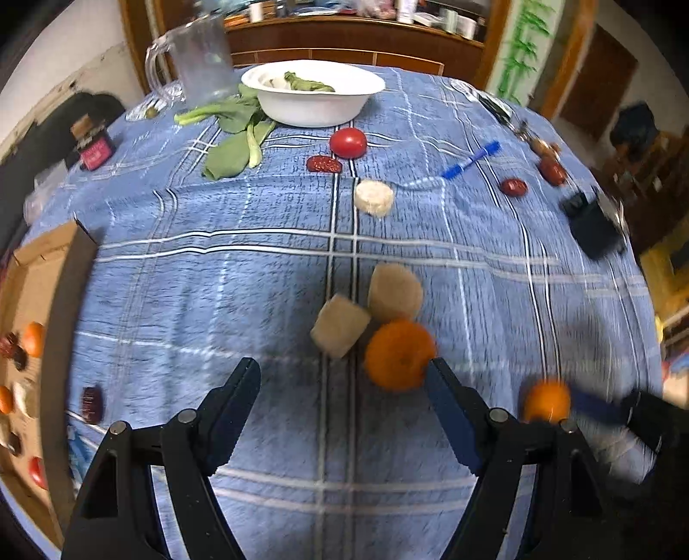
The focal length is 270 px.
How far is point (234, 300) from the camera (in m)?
0.155
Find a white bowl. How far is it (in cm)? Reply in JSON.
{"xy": [312, 92], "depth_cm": 18.0}
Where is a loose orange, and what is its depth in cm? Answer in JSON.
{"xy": [398, 354], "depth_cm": 12.0}
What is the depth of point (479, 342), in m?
0.148
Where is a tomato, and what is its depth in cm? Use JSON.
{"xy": [348, 142], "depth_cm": 20.1}
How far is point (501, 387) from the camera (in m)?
0.135
